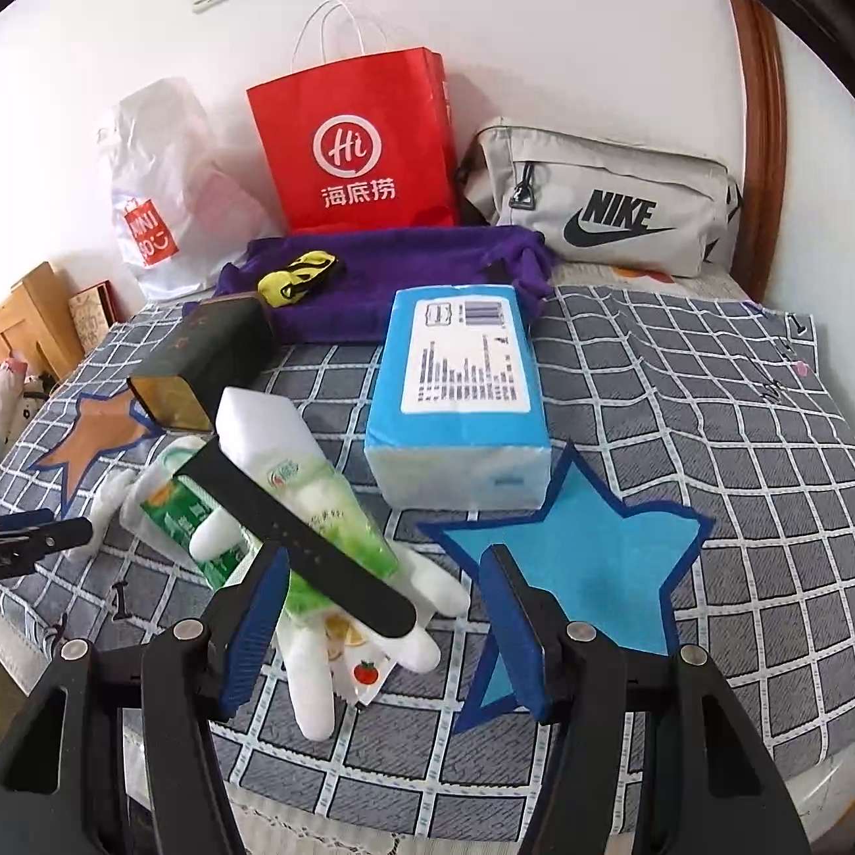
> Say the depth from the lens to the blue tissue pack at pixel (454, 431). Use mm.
approx. 187 mm
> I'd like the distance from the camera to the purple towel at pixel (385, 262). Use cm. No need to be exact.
approx. 46 cm
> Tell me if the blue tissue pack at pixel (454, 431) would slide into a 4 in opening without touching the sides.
yep
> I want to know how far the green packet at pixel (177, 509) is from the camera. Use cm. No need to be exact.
approx. 23 cm
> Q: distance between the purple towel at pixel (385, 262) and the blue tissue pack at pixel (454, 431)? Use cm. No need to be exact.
approx. 35 cm
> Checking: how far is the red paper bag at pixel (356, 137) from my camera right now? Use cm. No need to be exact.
approx. 38 cm
